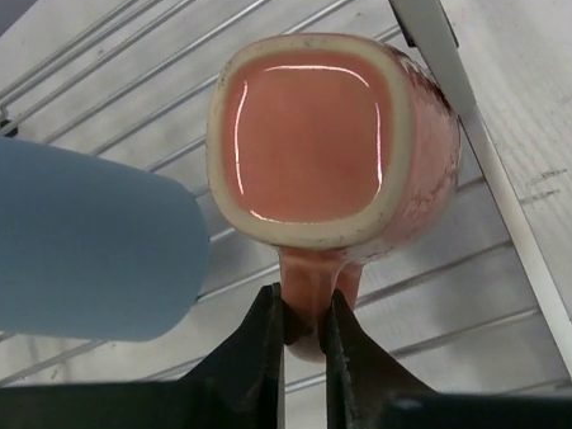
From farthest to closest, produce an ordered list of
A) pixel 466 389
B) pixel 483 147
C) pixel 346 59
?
1. pixel 466 389
2. pixel 483 147
3. pixel 346 59

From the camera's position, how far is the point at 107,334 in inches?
7.98

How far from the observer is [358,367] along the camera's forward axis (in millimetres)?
87

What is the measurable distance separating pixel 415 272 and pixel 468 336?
1.42 inches

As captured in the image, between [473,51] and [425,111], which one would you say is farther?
[473,51]

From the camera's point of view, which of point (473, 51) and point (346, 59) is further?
point (473, 51)

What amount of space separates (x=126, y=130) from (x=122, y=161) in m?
0.02

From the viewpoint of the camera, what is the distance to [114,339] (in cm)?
21.3

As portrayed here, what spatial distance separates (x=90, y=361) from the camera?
0.31 m

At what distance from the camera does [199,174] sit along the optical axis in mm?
290

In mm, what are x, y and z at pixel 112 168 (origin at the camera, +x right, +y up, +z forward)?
(-68, 18, 198)

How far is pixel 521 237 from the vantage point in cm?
14.2

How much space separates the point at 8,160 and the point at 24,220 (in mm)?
21

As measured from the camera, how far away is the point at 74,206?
0.17 m

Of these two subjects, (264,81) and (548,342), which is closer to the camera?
(264,81)

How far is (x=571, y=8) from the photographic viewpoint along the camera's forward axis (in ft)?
0.68

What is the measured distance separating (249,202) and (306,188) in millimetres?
13

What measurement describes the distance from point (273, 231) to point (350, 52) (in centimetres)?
3.9

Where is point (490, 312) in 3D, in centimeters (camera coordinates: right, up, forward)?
(8.7, -4.2, 20.8)

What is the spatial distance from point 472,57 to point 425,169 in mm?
146

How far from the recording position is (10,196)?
154 mm

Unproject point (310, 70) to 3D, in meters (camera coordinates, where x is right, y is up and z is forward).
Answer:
(0.005, 0.029, 0.101)

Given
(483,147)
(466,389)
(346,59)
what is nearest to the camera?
(346,59)
